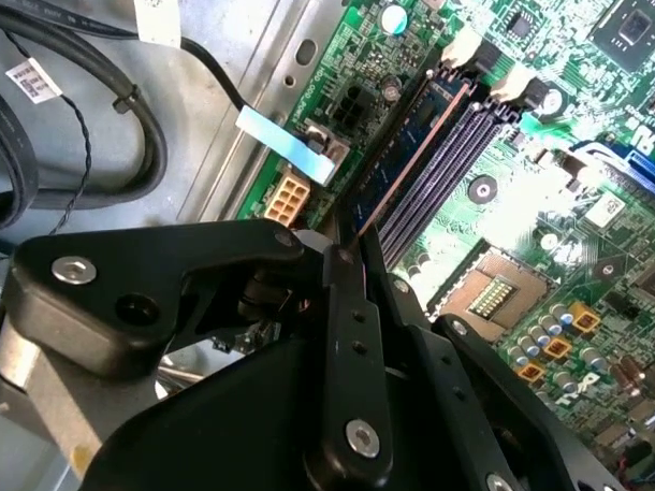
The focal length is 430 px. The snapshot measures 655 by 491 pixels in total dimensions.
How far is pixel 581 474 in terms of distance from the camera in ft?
0.259

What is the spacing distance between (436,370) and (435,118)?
0.077 metres

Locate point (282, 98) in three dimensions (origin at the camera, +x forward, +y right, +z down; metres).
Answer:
(0.160, -0.017, -0.056)

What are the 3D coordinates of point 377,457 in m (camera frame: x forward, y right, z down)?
(0.061, 0.007, 0.031)

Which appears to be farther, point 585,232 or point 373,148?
point 585,232

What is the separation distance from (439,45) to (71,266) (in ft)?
0.430

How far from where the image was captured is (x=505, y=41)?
0.144 meters

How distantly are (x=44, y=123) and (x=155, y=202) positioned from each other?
1.96 inches

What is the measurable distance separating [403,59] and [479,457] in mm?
125

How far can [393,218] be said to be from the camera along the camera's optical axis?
16.8cm

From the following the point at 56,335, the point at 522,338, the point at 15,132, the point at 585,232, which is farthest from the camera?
the point at 522,338

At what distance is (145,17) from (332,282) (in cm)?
10.5

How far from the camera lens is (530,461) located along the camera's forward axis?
3.39 inches

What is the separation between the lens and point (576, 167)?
0.524ft

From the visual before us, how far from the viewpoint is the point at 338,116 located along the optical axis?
0.144 metres

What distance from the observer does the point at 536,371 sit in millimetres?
210

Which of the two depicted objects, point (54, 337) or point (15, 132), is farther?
point (15, 132)

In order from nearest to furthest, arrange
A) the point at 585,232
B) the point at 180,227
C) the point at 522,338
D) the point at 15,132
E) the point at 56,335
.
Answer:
the point at 56,335, the point at 180,227, the point at 15,132, the point at 585,232, the point at 522,338

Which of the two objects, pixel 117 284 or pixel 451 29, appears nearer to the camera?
pixel 117 284

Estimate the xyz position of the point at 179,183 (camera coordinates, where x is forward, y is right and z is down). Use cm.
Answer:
(17.9, -6.2, -2.6)

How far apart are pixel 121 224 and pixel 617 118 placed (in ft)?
0.677

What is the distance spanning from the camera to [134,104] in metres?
0.151

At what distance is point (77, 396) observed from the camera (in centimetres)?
6.2
